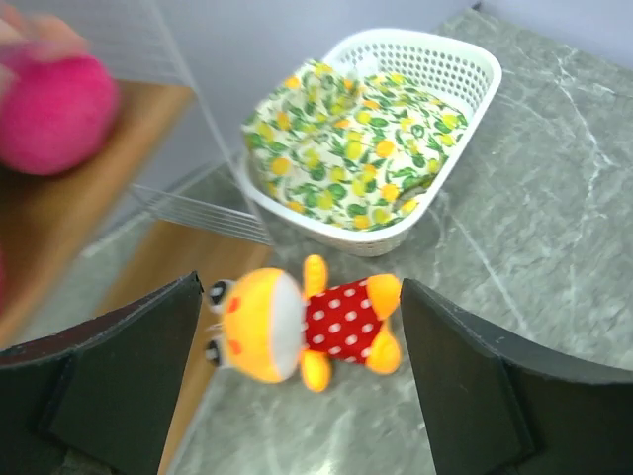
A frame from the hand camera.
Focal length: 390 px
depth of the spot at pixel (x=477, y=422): 7.8 cm
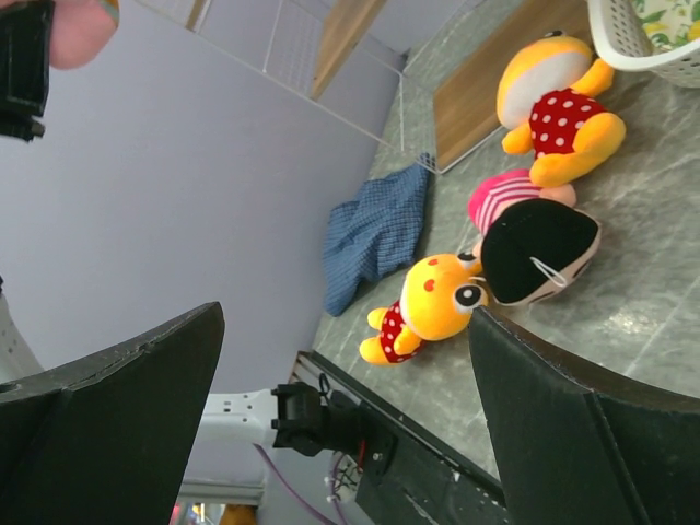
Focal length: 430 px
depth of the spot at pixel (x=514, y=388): 10.4 cm
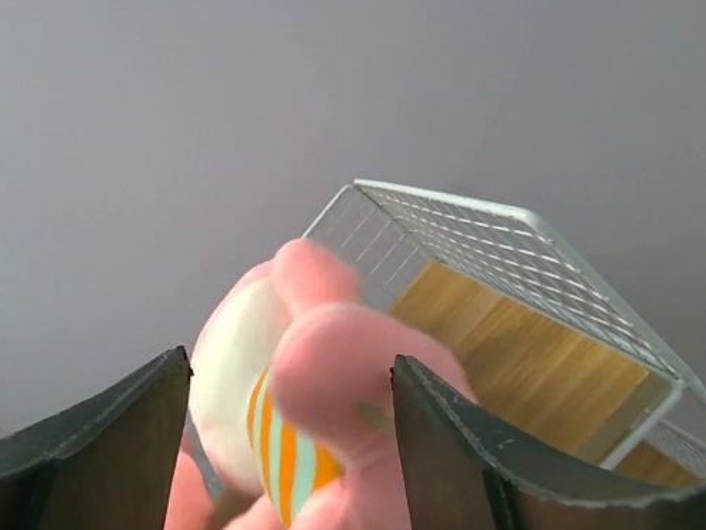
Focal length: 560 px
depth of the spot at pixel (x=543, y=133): 34.5 cm
